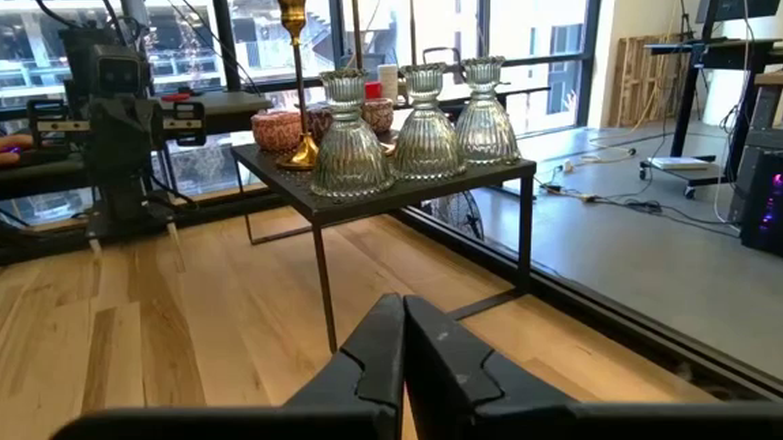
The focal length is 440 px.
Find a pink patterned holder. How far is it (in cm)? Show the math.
Location: (274, 124)
Opposite edges: (253, 134), (301, 130)
Size in the image = √((301 − 253)² + (134 − 130)²) = 48 px
True size ≈ 5.8 cm
Depth = focal length × true size ÷ size in the image = 440 × 5.8 ÷ 48 = 53.2 cm
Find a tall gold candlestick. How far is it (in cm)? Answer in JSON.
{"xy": [301, 164], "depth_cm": 44.8}
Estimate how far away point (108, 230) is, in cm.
65.1
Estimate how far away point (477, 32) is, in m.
4.023
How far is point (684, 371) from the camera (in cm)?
33.3
